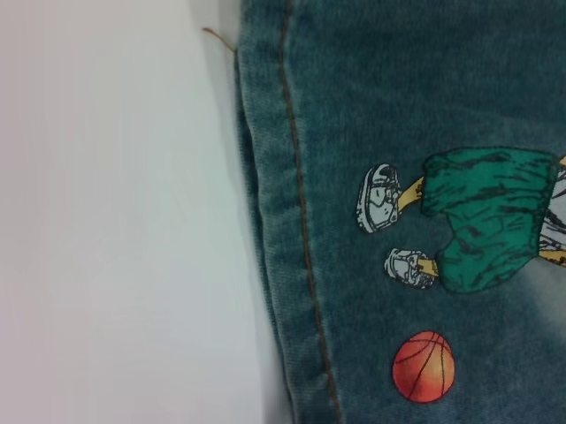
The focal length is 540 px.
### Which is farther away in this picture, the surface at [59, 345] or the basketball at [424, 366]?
The basketball at [424, 366].

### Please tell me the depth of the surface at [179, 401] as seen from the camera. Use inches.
Around 7.0 inches.

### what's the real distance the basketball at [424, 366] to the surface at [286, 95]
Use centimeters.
Around 11.3 centimeters.

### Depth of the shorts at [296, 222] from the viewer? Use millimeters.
Around 184 millimeters.

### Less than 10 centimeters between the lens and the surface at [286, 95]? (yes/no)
No.

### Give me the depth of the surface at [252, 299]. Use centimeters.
Around 18.6 centimeters.

